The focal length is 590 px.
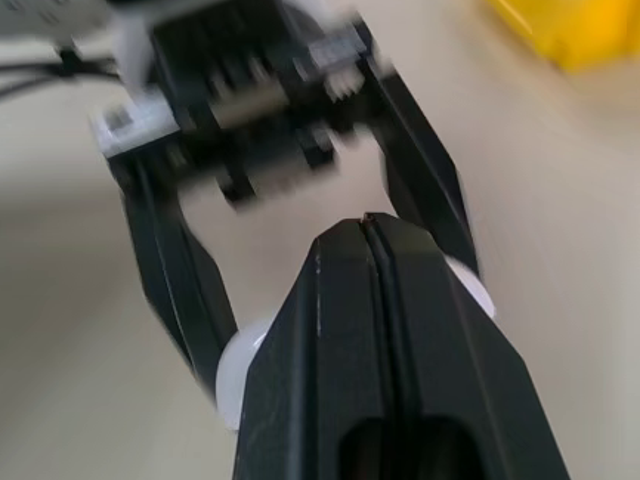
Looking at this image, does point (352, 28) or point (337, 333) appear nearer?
point (337, 333)

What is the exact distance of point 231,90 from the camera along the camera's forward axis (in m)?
0.145

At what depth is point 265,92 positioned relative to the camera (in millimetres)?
147

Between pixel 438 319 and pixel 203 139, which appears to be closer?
pixel 438 319

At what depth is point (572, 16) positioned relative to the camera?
280 mm

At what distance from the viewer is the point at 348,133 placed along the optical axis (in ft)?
0.546

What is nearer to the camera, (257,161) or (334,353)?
(334,353)

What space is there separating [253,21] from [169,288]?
0.072 metres

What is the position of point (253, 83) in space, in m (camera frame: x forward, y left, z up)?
(0.145, 0.017, 0.040)

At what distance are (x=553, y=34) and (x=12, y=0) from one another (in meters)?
0.246

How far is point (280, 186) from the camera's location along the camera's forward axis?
172 mm

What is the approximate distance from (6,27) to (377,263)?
0.213m

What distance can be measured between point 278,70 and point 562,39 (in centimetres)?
20.8

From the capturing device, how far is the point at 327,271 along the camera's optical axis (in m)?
0.073

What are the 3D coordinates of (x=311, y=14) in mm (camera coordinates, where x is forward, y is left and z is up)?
(158, 3, 63)

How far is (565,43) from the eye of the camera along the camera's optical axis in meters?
0.294

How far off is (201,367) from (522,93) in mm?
248

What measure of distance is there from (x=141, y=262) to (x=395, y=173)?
69 mm

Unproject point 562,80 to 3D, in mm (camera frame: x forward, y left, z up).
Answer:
(313, -134, 89)

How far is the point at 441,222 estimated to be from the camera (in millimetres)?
146

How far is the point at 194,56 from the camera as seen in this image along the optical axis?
0.485ft
